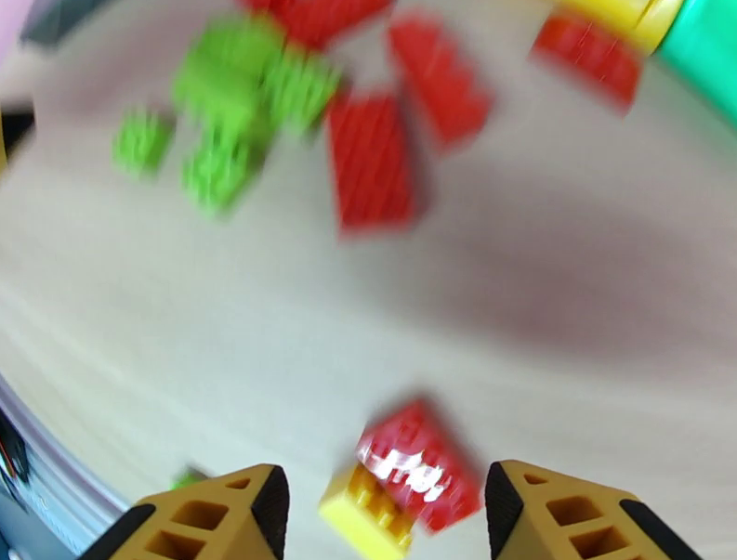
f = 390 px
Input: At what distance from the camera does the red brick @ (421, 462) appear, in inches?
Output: roughly 6.4 in
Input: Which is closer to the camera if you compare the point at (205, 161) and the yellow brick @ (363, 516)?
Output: the yellow brick @ (363, 516)
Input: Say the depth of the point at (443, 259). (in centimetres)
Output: roughly 17.8 cm
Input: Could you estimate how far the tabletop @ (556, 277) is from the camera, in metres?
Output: roughly 0.170 m
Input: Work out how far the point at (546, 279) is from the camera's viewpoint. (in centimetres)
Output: roughly 17.1 cm
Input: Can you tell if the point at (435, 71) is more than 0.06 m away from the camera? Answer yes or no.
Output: yes
